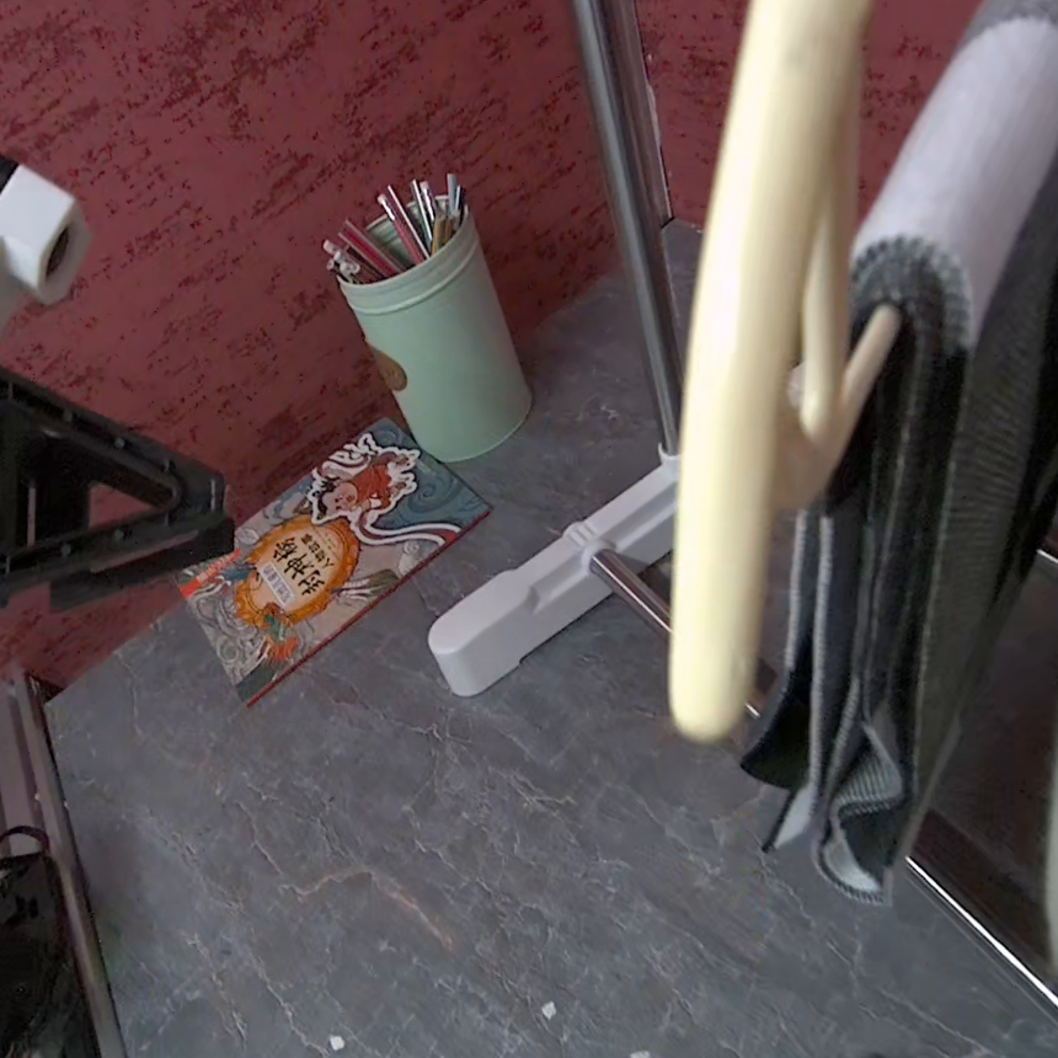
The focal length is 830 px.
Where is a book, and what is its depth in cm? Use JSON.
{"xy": [385, 506], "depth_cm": 68.1}
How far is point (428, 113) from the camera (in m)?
0.688
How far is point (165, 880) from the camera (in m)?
0.544
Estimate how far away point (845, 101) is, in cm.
8.5
